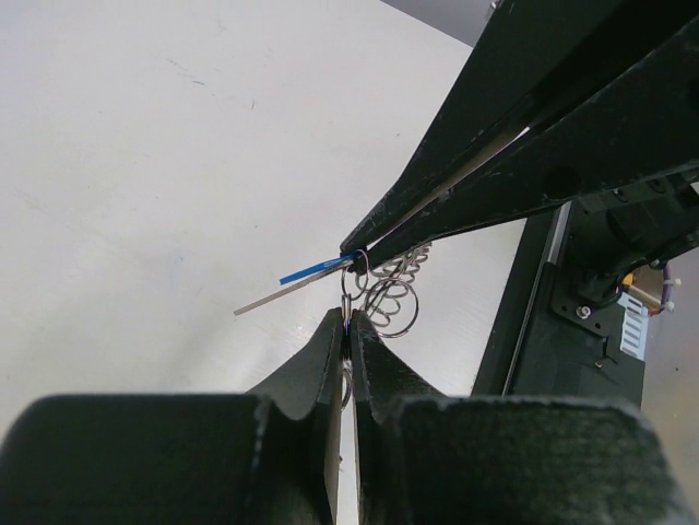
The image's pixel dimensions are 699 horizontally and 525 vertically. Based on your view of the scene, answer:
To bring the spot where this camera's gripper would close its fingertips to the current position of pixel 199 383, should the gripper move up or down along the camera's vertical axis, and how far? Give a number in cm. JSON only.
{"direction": "down", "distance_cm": 7.8}

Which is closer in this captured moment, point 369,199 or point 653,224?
point 653,224

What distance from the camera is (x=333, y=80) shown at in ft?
1.75

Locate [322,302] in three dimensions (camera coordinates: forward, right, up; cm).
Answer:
(41.0, -2.8, -3.1)

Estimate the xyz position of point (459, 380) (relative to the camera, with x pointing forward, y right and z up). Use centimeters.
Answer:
(40.6, 10.1, -10.5)

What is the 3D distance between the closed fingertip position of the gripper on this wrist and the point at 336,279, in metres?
0.27

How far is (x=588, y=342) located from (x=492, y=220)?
40.4 centimetres

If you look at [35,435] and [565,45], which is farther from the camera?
[565,45]

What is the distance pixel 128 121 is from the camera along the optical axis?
1.472 feet

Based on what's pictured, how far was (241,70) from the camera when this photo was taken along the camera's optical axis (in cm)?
51.1

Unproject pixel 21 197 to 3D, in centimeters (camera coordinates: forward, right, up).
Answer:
(39.2, -30.6, 6.6)

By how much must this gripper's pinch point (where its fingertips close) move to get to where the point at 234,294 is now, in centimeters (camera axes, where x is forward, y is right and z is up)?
(24.6, -10.7, -0.6)

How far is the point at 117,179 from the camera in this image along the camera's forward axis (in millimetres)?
418

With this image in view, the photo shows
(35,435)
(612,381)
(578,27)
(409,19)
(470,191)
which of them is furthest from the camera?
(409,19)

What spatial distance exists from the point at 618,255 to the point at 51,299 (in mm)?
534

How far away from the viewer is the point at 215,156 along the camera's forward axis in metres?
0.45

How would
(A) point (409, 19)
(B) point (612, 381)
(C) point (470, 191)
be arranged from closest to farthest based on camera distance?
(C) point (470, 191)
(B) point (612, 381)
(A) point (409, 19)

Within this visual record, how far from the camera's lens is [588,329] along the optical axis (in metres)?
0.45

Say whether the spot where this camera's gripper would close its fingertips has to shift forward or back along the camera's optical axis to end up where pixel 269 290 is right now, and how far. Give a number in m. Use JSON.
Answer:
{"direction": "forward", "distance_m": 0.254}

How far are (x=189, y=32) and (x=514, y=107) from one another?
0.55 metres

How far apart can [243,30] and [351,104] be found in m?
0.17

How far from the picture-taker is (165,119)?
0.46m

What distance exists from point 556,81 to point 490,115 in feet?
0.05

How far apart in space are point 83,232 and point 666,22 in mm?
438

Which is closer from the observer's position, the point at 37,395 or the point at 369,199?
the point at 37,395

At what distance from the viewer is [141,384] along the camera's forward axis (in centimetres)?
34.8

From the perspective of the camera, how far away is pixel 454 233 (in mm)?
125
